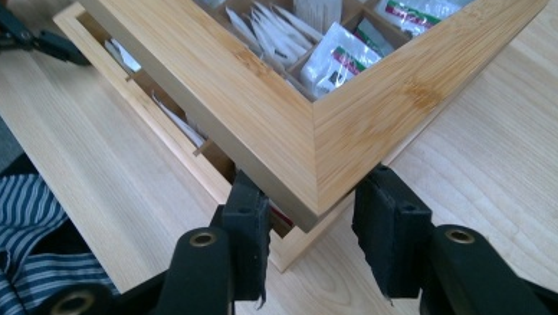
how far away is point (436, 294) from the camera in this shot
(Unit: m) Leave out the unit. 0.067
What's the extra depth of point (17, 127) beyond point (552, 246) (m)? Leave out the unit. 0.067
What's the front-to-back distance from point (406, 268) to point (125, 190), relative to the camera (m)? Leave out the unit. 0.178
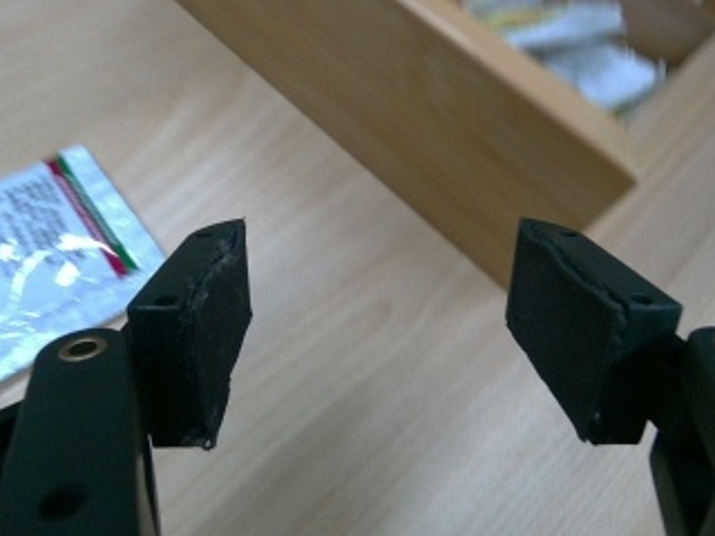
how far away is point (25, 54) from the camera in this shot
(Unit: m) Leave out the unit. 0.202
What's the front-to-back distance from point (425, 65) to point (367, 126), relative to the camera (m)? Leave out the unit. 0.038
